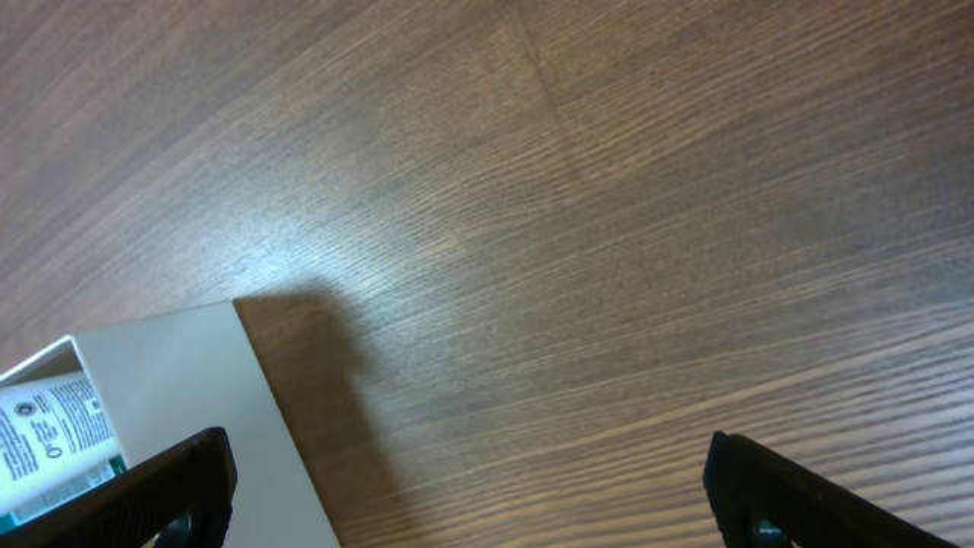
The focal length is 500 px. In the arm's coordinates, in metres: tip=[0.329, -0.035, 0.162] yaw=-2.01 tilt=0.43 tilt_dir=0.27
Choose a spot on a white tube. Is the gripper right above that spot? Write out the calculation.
White tube: pixel (55, 433)
Spot straight below the gripper: (579, 306)
Offset right in the picture ≈ -0.246 m
Offset up in the picture ≈ -0.062 m
Picture right, in the arm's axes = (cos(yaw), sin(yaw)) = (cos(-2.01), sin(-2.01)) = (-0.425, -0.905)
Picture up, in the arm's axes = (-sin(yaw), cos(yaw)) = (0.905, -0.425)
Move = offset right × picture right + offset up × picture up = -0.246 × (-0.425, -0.905) + (-0.062) × (0.905, -0.425) = (0.048, 0.249) m
Goal = tip + move = (0.329, -0.035) + (0.048, 0.249) = (0.377, 0.214) m
Distance to move = √(0.048² + 0.249²) = 0.254 m
Lined up (within 0.02 m)? 0.254 ≥ 0.02, so no
